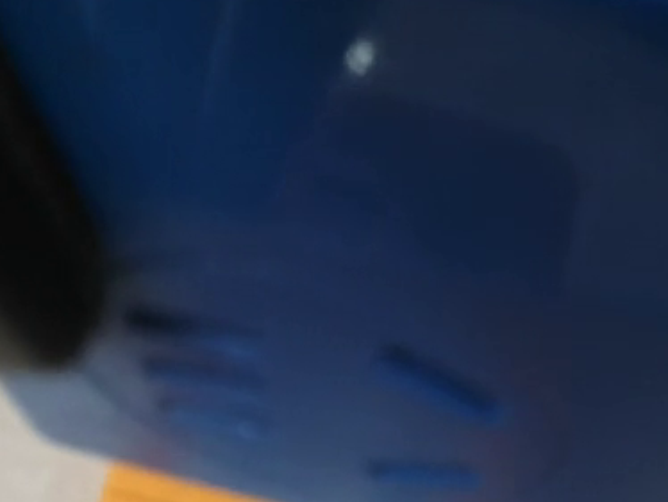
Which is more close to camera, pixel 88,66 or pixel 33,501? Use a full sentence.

The nearer to the camera, of pixel 88,66 and pixel 33,501, is pixel 88,66.

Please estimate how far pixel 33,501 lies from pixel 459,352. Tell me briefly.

Straight-line distance, pixel 33,501 to pixel 459,352: 4.5 inches.

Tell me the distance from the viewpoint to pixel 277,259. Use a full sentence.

The camera's distance to pixel 277,259 comes out to 1.6 inches.

